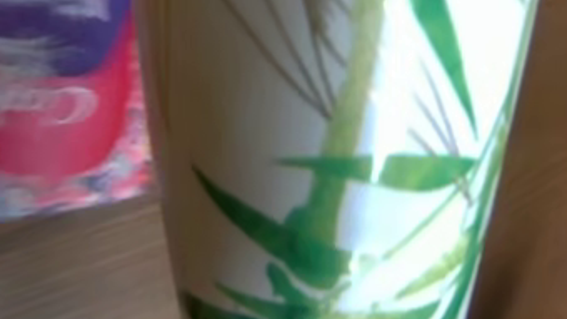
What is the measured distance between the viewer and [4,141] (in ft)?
0.730

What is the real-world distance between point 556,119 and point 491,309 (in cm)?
19.0

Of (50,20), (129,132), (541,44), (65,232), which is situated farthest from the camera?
(541,44)

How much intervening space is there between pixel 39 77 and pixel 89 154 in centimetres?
3.7

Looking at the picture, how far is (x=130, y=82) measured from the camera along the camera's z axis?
0.818 ft

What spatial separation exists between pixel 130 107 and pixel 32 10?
2.16 inches

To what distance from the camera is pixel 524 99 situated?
1.578 feet

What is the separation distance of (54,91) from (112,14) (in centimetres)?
4.1

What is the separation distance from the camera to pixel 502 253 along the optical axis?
490 mm

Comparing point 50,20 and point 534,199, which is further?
point 534,199

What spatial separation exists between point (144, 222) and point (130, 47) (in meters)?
0.110

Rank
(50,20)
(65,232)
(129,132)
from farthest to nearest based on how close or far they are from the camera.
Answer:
(65,232) > (129,132) > (50,20)

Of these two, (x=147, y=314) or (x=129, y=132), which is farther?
(x=147, y=314)

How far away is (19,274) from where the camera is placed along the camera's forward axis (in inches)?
11.12

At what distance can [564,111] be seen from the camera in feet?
1.688

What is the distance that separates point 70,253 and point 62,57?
0.379ft

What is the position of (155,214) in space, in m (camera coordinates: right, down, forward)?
(-0.074, 0.033, 0.318)

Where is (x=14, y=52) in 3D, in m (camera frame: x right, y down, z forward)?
(-0.106, -0.042, 0.220)

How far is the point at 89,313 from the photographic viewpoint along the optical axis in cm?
30.3

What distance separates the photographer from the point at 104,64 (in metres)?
0.240

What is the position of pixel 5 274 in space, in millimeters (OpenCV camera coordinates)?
(-143, 60, 279)

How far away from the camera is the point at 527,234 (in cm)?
50.7

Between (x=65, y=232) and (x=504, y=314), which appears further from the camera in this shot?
(x=504, y=314)
